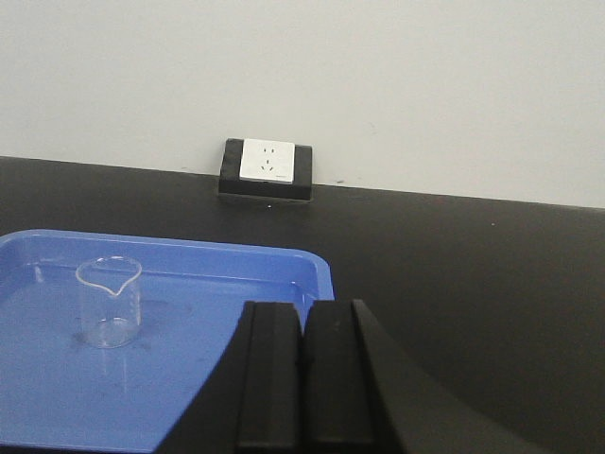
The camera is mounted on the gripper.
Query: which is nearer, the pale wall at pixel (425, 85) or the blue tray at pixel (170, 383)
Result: the blue tray
